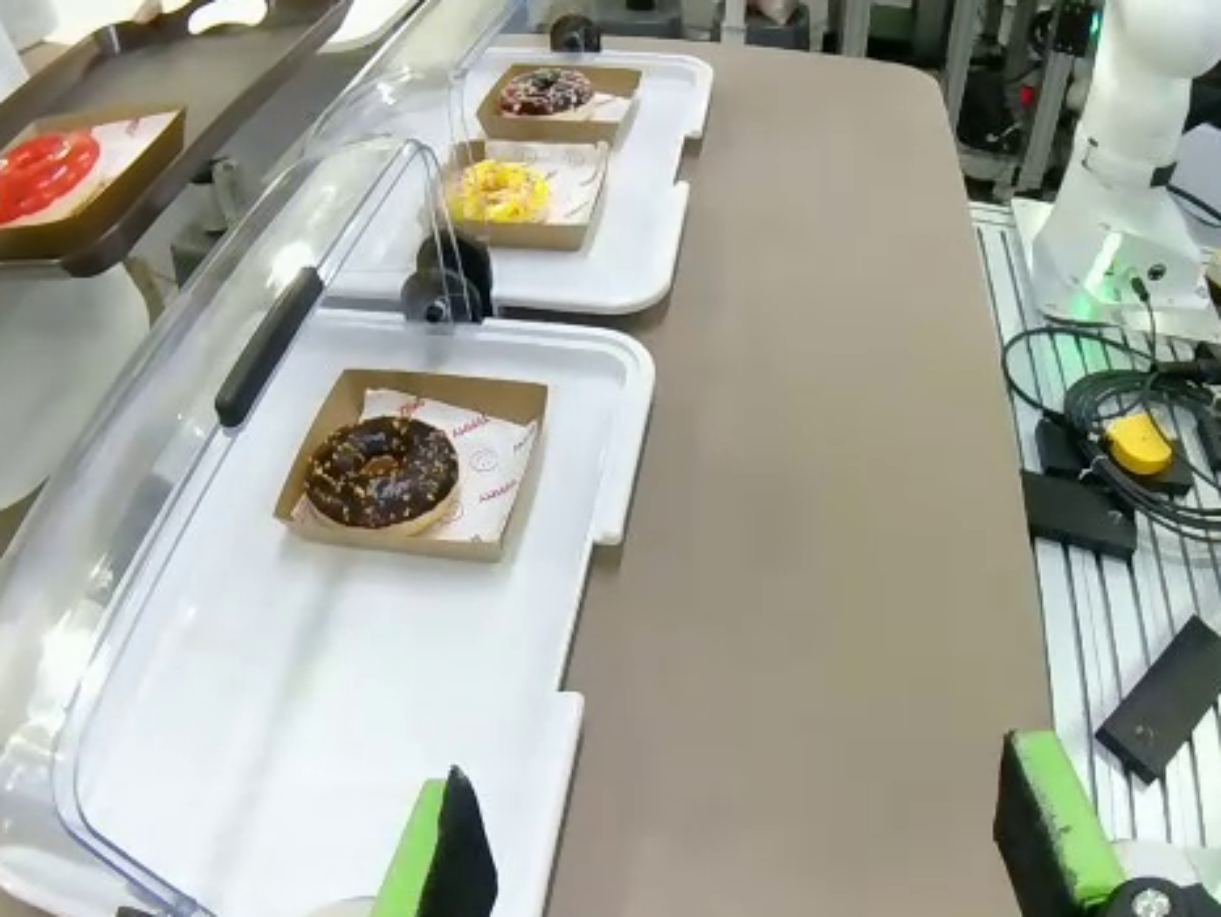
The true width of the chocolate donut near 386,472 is 3.6 in.
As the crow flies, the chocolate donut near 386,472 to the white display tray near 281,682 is 5.4 in.
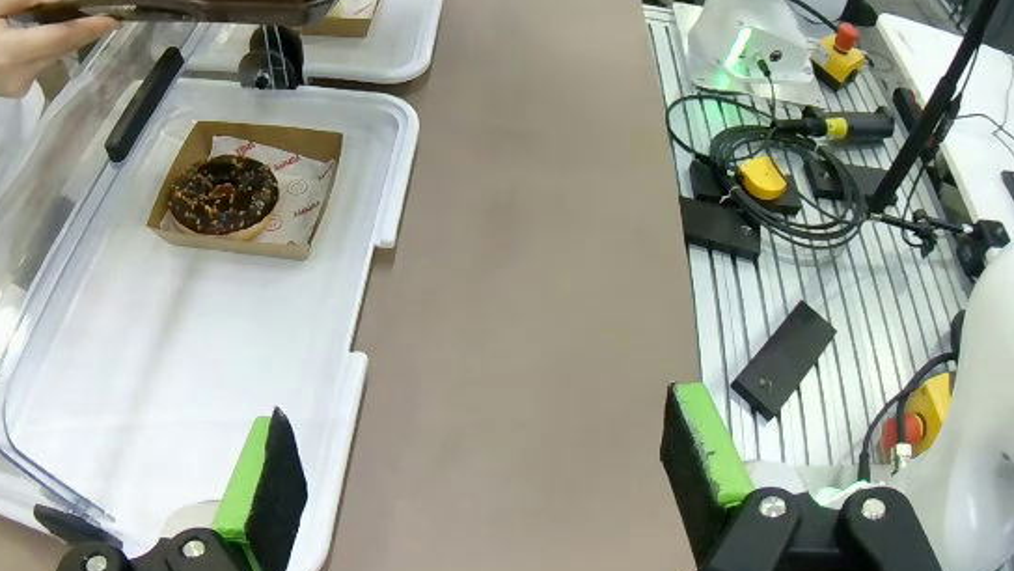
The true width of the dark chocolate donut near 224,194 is 3.6 in.
